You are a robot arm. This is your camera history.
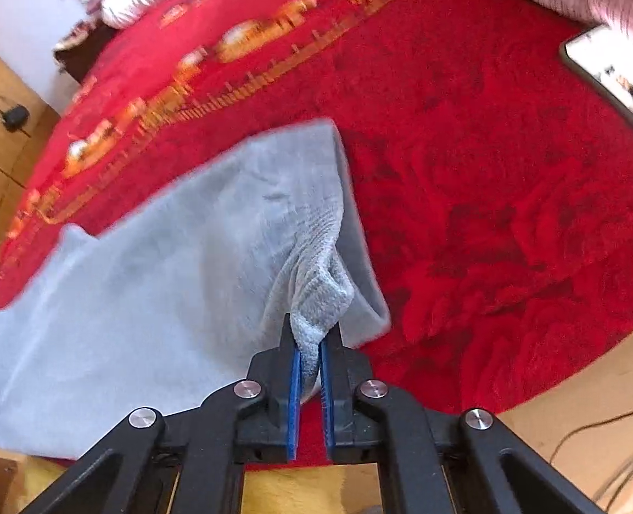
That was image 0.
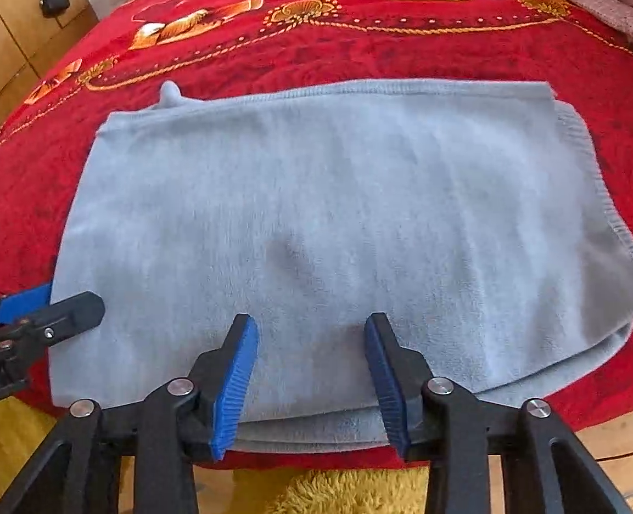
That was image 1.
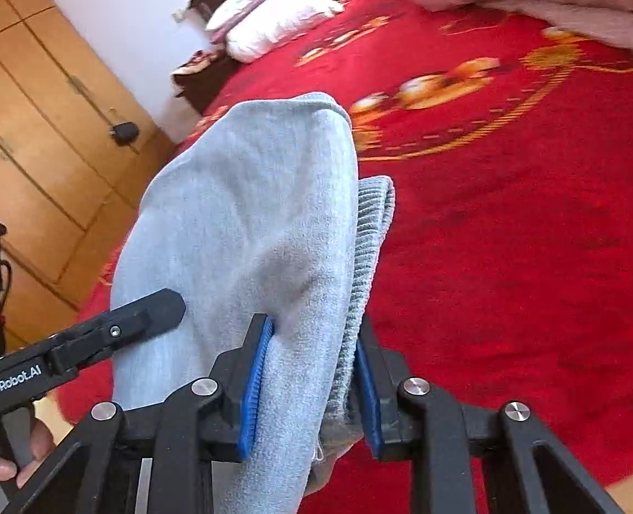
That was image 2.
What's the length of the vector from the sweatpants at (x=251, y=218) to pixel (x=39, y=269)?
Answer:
around 1959 millimeters
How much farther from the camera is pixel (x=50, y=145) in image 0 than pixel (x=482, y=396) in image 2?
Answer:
538 millimeters
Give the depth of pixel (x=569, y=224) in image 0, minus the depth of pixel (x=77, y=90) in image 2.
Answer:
-1627 millimeters
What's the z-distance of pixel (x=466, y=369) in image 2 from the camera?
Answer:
around 173 millimeters
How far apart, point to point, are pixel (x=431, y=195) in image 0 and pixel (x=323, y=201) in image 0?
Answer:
around 58 millimeters
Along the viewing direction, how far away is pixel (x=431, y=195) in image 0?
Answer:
around 169 millimeters
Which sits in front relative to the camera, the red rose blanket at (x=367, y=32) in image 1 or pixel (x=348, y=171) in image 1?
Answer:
pixel (x=348, y=171) in image 1
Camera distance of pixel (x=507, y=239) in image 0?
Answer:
around 147 millimeters
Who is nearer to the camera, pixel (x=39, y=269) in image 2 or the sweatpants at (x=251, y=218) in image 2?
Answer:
the sweatpants at (x=251, y=218) in image 2
